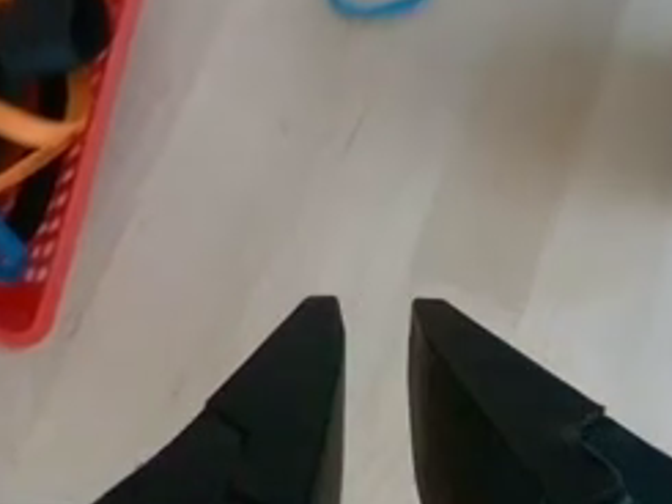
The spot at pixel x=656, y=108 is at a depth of 35.2 cm.
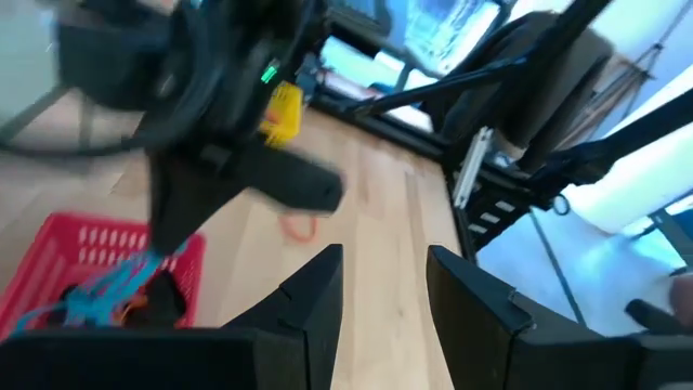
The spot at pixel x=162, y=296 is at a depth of 26.8 cm.
